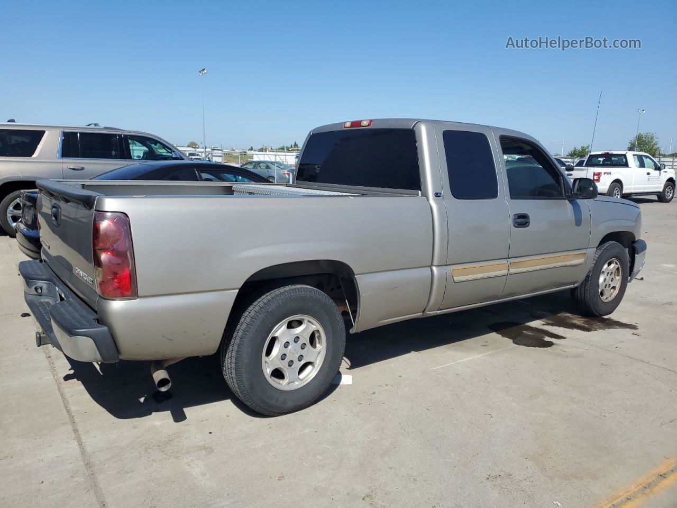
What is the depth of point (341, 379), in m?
4.031
